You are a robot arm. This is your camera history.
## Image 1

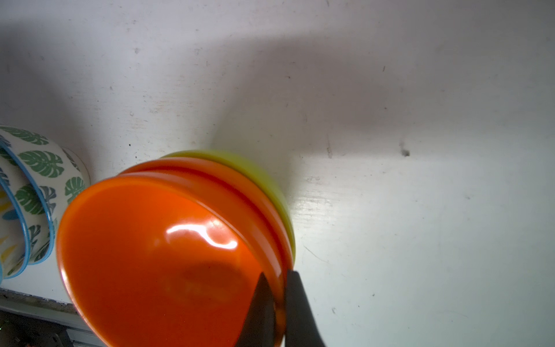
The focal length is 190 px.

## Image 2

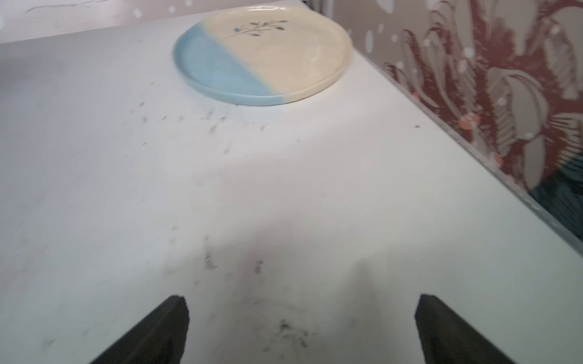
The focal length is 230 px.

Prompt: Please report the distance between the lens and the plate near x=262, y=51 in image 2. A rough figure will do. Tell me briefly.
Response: Roughly 292 millimetres.

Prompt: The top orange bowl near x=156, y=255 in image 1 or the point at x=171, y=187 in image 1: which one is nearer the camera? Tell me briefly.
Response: Going with the point at x=171, y=187 in image 1.

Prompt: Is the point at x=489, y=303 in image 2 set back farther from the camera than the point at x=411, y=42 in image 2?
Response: No.

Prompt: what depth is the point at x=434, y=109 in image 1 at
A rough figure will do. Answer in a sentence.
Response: The camera is 129 millimetres from the point at x=434, y=109 in image 1.

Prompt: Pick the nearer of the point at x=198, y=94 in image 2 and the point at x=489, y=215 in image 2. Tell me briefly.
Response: The point at x=489, y=215 in image 2, it seems.

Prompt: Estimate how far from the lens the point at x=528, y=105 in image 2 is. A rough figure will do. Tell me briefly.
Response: Roughly 204 millimetres from the viewpoint.

